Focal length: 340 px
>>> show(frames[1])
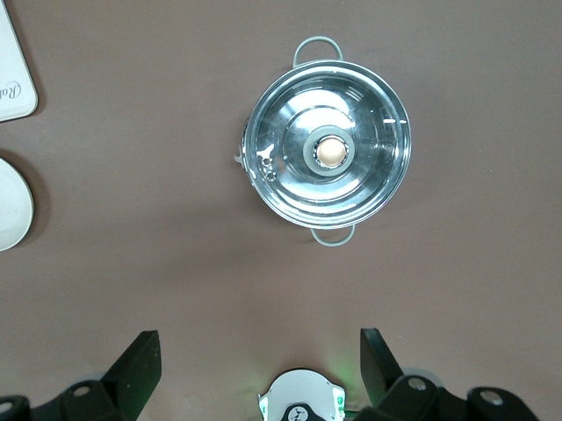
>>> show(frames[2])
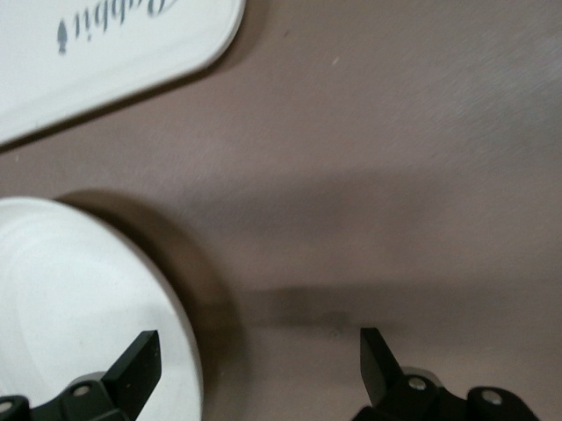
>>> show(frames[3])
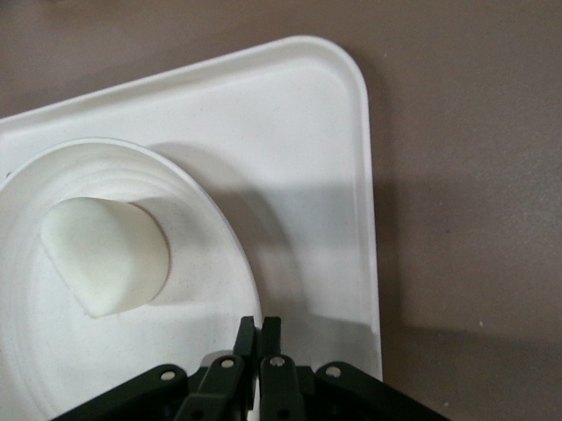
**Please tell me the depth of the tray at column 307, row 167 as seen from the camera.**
The tray at column 307, row 167 sits about 16.5 centimeters away.

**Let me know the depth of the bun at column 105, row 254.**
Approximately 15.5 centimeters.

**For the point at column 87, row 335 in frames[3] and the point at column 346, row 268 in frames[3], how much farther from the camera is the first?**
4.7 centimeters farther.

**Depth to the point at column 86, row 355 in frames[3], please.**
About 20.5 centimeters.

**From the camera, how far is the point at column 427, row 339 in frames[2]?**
Depth: 16.0 centimeters.

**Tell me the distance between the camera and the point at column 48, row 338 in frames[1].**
The depth is 73.5 centimeters.

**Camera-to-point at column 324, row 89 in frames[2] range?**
Roughly 15.3 centimeters.

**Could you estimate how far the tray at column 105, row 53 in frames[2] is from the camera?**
Its depth is about 17.5 centimeters.

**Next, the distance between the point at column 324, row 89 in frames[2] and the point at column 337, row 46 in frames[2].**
About 1.9 centimeters.

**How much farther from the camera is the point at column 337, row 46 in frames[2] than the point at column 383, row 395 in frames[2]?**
The point at column 337, row 46 in frames[2] is 3.5 centimeters farther back.

